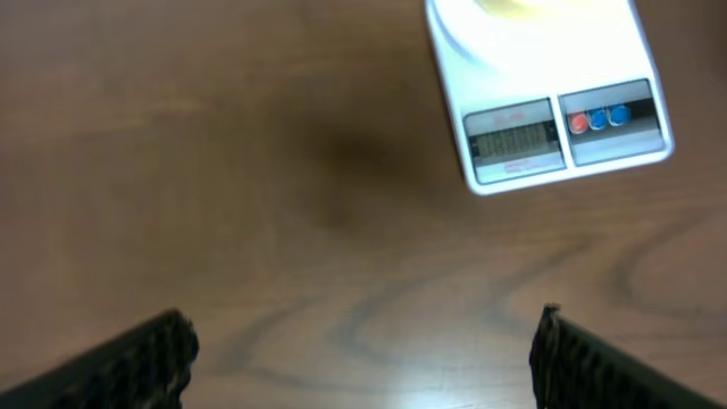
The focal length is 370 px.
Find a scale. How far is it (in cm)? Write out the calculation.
Pixel: (553, 94)
Opposite edges: (447, 99), (652, 59)
Span in pixels = sqrt((652 - 447)^2 + (99 - 59)^2) = 209 px
Real span: about 15.4 cm
Depth = focal length * real span / span in pixels = 370 * 15.4 / 209 = 27.3 cm
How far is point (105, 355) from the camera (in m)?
0.07
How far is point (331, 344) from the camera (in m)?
0.28
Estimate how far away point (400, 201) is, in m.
0.29
